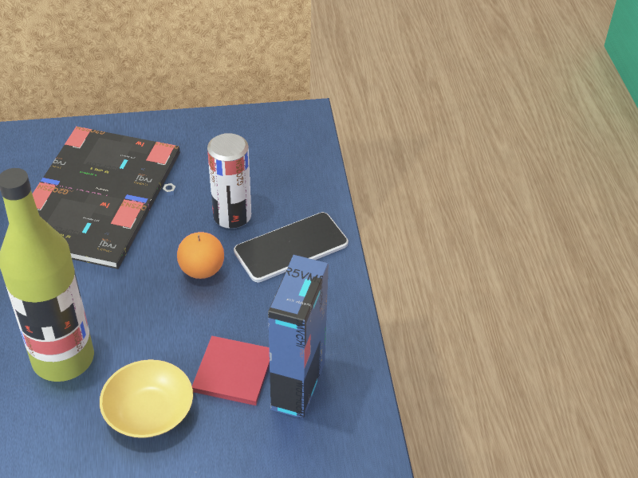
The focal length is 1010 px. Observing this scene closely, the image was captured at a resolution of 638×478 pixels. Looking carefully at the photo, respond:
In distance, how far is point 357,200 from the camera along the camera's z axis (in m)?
2.654

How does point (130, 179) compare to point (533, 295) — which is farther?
point (533, 295)

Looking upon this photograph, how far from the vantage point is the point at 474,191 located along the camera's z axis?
268.4 cm

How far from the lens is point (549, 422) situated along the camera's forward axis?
2197 mm

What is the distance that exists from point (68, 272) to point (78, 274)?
0.225 metres

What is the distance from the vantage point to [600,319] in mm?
2395

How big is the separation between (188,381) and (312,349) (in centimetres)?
16.1

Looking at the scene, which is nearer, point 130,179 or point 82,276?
point 82,276

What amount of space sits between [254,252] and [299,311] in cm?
30.7

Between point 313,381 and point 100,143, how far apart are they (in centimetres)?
53.3

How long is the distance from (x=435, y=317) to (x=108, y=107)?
931 millimetres

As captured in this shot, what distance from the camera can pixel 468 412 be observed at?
7.256 ft

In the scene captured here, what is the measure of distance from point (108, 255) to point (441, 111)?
68.29 inches

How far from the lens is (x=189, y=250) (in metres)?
1.293

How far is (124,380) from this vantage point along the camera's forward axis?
1198 millimetres

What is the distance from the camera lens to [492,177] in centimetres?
272.3

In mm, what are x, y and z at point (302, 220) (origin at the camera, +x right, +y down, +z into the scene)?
(-23, -26, 1394)

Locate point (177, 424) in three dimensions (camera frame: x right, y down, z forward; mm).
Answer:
(-160, 210, 1145)

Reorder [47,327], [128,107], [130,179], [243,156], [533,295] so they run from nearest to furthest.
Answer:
[47,327] → [243,156] → [130,179] → [128,107] → [533,295]

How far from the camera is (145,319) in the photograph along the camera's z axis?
1.281 m

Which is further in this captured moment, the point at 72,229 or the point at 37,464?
the point at 72,229

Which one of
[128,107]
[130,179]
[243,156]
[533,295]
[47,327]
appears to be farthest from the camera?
[533,295]

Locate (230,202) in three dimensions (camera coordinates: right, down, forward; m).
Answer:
(-0.118, -0.048, 1.350)
